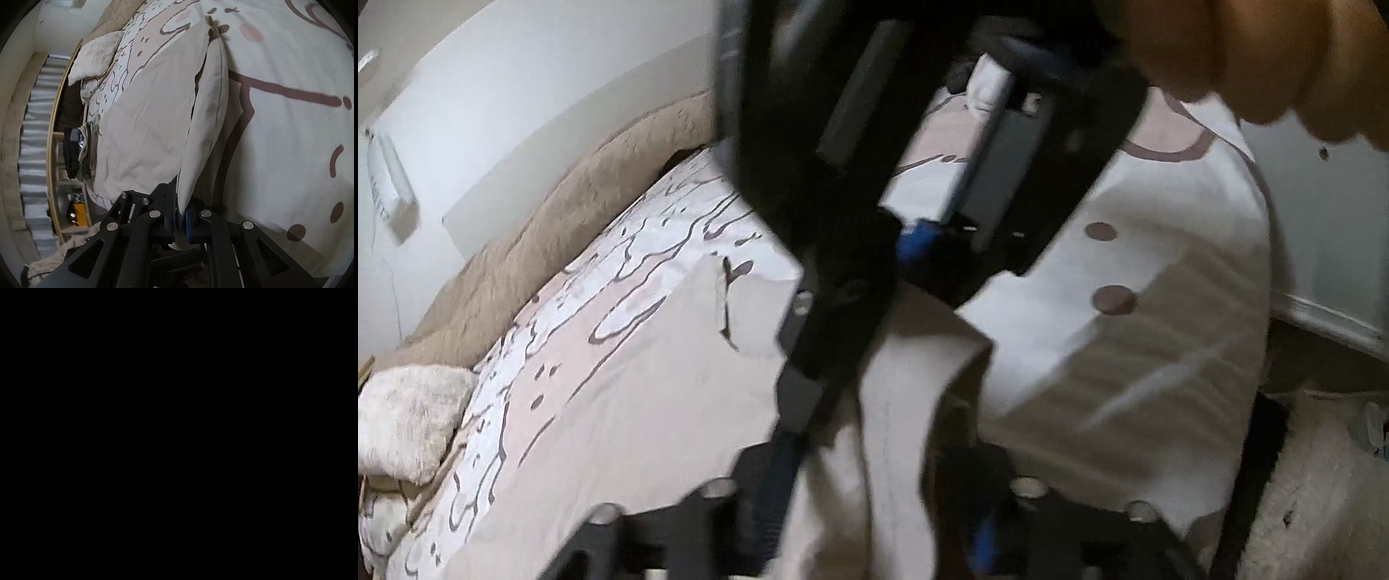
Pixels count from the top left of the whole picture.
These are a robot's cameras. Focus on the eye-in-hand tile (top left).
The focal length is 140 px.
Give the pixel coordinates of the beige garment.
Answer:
(144, 115)

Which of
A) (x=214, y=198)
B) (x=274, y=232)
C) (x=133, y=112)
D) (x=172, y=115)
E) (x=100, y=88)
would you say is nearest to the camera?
(x=274, y=232)

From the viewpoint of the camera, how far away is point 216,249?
0.167ft

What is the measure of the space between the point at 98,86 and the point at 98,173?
0.584 m

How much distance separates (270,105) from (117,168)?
36.7 cm

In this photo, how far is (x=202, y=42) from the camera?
0.508ft

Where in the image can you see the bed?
(288, 66)

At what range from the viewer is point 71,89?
0.753 m

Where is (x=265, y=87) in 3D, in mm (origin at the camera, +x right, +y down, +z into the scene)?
(87, -64, 105)

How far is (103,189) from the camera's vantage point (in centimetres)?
44.4

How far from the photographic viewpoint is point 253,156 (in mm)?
112

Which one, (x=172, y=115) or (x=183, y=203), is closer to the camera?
(x=183, y=203)

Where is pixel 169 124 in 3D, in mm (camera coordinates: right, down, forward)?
(-14, -41, 204)

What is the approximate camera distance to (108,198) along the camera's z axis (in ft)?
1.310

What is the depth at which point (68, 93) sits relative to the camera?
0.735 m

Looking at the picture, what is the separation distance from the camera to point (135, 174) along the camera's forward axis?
10.66 inches

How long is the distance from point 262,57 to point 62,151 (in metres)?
1.149

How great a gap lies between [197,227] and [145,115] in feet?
0.763

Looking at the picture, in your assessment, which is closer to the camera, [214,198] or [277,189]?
[277,189]
